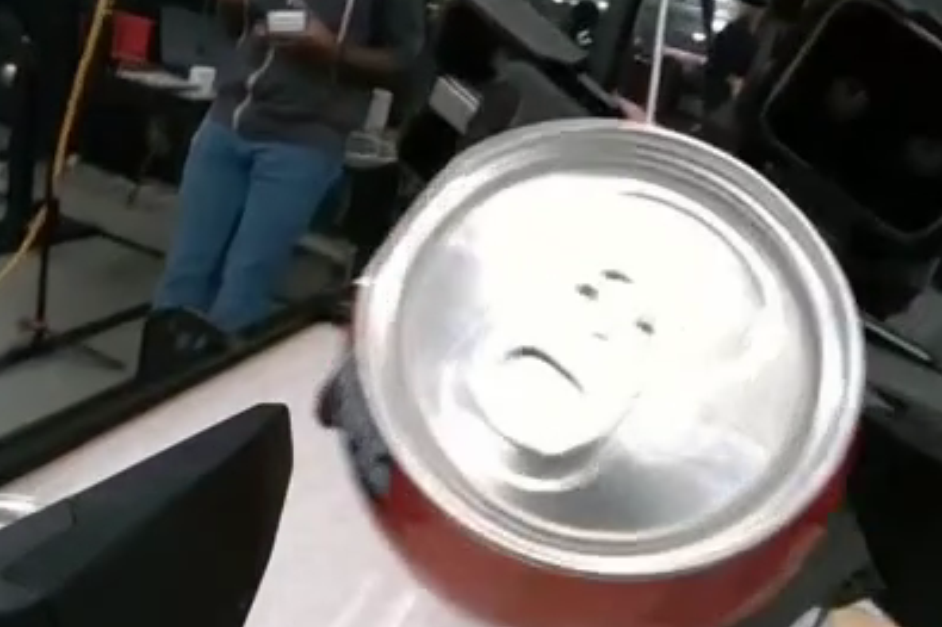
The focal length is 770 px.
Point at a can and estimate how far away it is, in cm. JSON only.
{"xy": [592, 399], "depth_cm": 8.6}
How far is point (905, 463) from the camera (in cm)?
9.2
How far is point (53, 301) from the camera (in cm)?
241.4
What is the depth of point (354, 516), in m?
0.498
